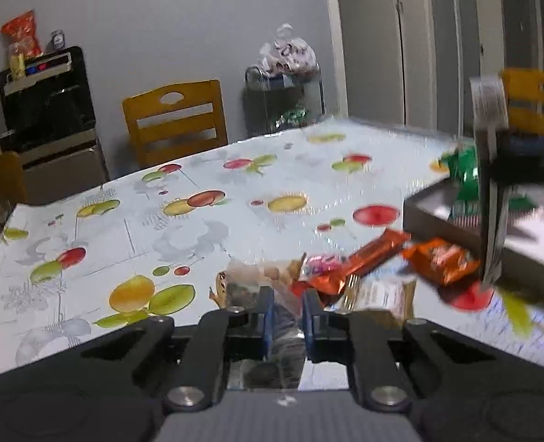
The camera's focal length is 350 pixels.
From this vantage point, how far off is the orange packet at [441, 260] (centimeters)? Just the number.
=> 28.3
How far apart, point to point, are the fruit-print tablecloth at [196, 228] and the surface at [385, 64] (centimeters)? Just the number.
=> 255.8
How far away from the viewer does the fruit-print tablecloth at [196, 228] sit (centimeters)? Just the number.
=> 45.7
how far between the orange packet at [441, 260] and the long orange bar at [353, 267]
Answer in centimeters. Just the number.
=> 8.3
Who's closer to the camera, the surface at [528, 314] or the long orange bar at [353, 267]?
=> surface at [528, 314]
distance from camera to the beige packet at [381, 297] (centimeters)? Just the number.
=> 24.5
